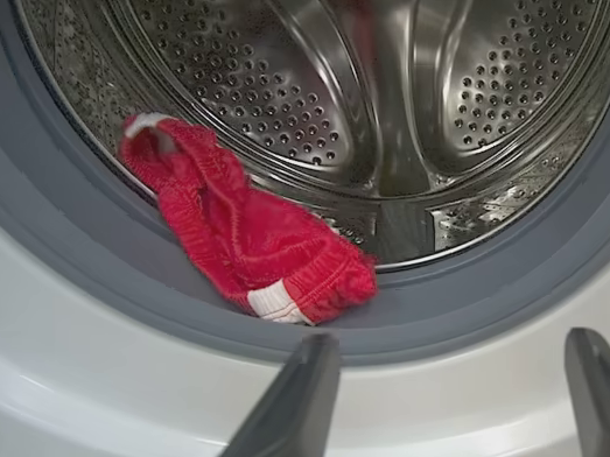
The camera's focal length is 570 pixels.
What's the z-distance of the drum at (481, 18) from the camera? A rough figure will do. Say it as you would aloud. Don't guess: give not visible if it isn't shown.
fifty-four centimetres

